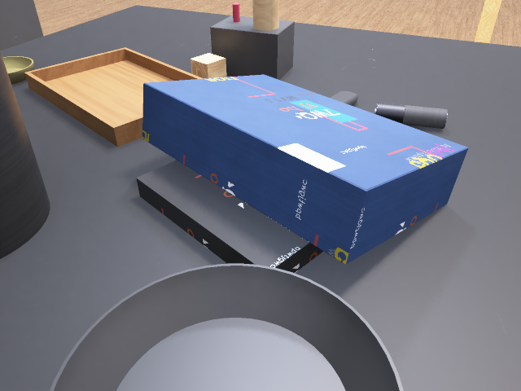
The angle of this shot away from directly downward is 55°.
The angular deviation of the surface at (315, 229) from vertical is 12°.
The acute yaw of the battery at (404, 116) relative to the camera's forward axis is 75°.
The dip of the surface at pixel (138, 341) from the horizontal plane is 53°.
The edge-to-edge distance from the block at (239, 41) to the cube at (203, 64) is 0.008 metres.
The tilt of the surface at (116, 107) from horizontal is 0°.
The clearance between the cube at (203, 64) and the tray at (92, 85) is 0.010 metres.
